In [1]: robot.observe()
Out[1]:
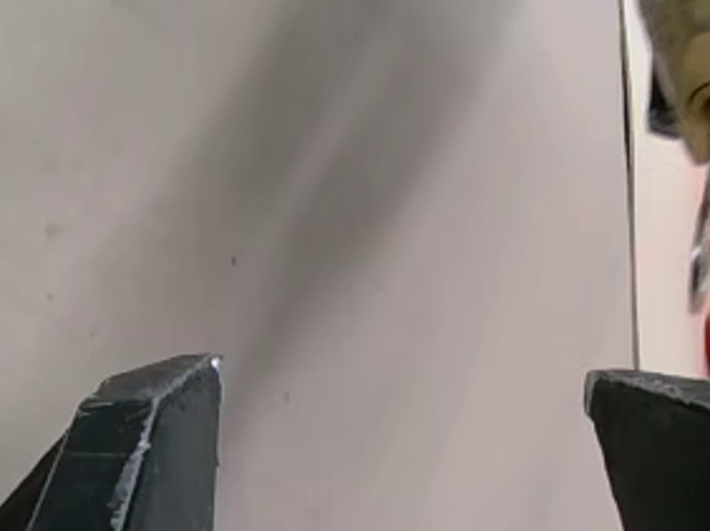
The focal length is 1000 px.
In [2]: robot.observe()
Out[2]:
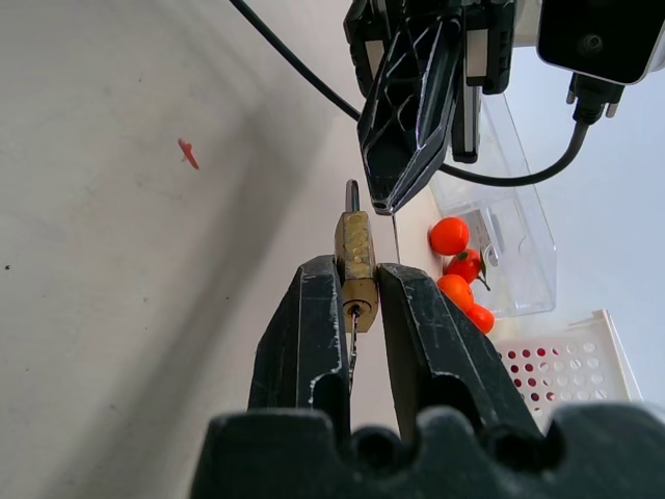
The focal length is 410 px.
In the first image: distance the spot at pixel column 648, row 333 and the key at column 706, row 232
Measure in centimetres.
I'd say 8.9 cm.
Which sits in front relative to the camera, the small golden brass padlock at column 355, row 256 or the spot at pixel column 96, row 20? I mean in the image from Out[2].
The small golden brass padlock at column 355, row 256, I think.
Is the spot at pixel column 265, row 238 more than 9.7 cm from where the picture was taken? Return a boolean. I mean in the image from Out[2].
true
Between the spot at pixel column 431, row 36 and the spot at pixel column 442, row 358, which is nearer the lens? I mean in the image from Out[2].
Closer: the spot at pixel column 442, row 358
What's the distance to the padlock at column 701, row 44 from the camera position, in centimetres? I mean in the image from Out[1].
12.3 cm.
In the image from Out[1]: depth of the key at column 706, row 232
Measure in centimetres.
Close to 43.9 cm.
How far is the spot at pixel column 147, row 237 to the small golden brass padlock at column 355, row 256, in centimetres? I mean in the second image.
~10.3 cm
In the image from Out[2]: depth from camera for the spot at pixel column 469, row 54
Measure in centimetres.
The spot at pixel column 469, row 54 sits about 14.8 cm away.
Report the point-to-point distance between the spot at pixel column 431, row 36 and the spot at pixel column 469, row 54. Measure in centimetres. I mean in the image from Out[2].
Straight line: 2.0 cm.
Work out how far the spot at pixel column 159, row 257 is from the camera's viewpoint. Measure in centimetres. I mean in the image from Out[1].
About 17.4 cm.
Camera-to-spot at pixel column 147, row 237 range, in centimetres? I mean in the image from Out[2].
16.6 cm.
